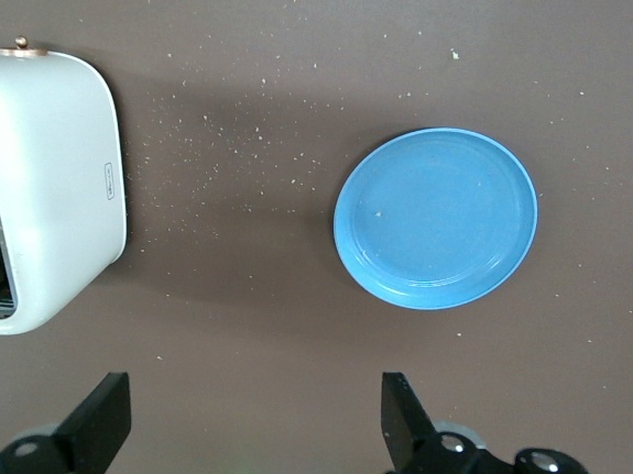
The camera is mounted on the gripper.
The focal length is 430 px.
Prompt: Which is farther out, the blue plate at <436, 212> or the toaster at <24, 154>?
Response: The blue plate

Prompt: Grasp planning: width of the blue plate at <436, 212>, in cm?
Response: 19.6 cm

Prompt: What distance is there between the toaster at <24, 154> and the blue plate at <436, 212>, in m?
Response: 0.372 m

